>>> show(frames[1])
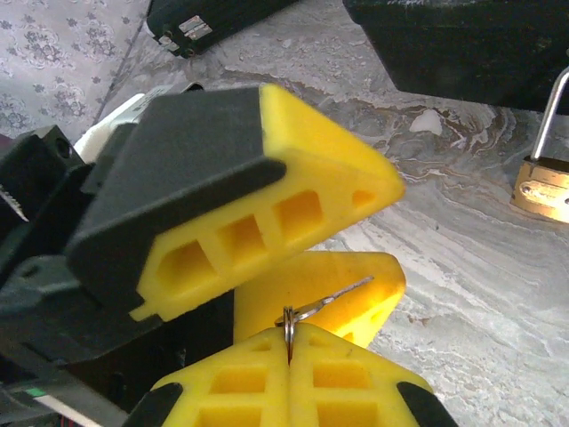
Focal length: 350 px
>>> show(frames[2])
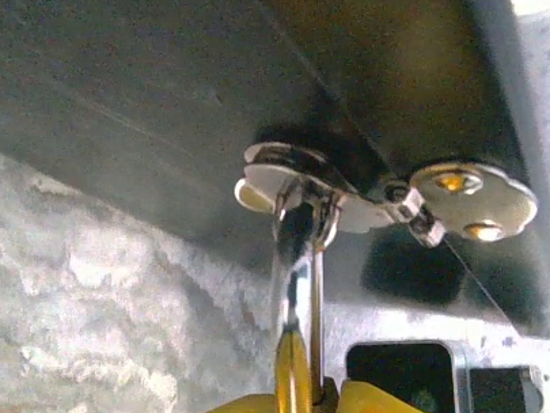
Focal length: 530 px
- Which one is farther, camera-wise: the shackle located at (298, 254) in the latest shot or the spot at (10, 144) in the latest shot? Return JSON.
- {"answer": "spot at (10, 144) in the latest shot"}
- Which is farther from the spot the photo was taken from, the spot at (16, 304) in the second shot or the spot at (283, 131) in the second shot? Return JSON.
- {"answer": "spot at (16, 304) in the second shot"}
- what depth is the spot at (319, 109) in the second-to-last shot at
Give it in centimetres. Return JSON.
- {"answer_cm": 29.0}
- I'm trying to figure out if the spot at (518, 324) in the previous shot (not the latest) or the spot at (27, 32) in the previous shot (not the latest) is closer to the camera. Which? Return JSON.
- {"answer": "spot at (518, 324) in the previous shot (not the latest)"}
